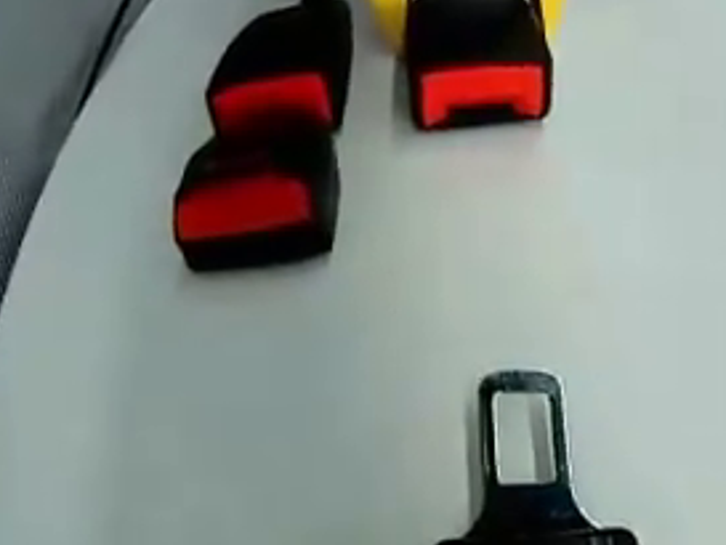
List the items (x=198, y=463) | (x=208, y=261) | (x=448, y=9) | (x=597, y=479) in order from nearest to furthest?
(x=597, y=479)
(x=198, y=463)
(x=208, y=261)
(x=448, y=9)

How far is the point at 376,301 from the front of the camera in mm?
173

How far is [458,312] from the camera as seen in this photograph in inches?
6.55

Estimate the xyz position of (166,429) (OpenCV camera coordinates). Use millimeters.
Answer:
(-64, 44, 164)

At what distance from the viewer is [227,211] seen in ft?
0.556

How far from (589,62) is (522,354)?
0.147 meters

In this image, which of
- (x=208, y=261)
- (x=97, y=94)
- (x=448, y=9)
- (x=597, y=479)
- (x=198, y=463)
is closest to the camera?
(x=597, y=479)

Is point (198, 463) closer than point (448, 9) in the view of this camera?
Yes

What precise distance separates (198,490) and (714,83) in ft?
0.847

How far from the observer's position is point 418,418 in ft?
0.494

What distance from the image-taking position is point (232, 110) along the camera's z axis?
197 millimetres

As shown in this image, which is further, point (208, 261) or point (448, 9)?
point (448, 9)

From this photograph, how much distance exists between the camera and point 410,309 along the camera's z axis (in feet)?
0.557

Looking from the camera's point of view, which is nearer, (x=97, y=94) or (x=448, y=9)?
(x=448, y=9)

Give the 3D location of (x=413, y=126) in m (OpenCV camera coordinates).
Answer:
(0.017, -0.056, 0.214)

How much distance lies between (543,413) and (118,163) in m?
0.212

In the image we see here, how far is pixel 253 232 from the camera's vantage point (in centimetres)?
17.0

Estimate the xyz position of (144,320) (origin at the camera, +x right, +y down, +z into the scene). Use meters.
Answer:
(-0.078, 0.013, 0.189)

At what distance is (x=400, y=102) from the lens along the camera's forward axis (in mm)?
223

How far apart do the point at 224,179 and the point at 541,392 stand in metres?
0.113

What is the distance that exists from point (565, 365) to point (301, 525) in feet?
0.283

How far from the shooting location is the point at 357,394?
0.158 m

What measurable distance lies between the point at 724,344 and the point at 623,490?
0.058 meters
